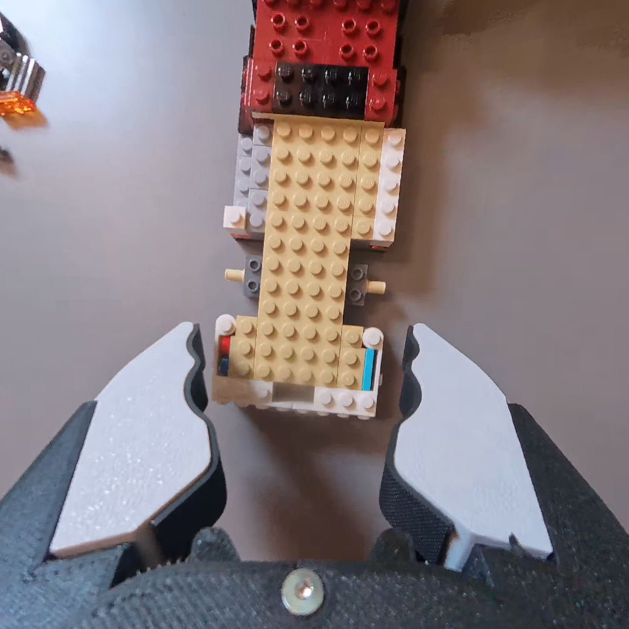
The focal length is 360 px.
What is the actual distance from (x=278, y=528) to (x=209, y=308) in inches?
4.06

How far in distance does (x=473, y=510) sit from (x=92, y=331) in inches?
6.30

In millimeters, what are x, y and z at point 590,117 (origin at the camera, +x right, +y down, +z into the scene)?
(112, -78, 157)

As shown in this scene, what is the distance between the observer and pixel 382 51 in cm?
13.3

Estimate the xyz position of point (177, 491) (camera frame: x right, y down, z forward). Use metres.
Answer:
(-0.026, 0.034, 0.063)

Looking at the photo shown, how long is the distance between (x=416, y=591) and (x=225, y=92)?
0.590 feet

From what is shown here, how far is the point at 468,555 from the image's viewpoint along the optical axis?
0.058 metres

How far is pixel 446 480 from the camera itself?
6.8 centimetres

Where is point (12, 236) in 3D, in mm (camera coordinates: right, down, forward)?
(-133, -33, 157)

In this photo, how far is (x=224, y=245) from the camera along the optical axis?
156 mm

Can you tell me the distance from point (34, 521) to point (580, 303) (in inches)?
7.54

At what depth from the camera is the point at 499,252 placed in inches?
6.12

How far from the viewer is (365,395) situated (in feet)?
0.433

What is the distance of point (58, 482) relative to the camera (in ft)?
0.210

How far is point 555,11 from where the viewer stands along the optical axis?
159mm

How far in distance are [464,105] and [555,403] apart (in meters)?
0.131

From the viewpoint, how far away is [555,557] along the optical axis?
0.181ft
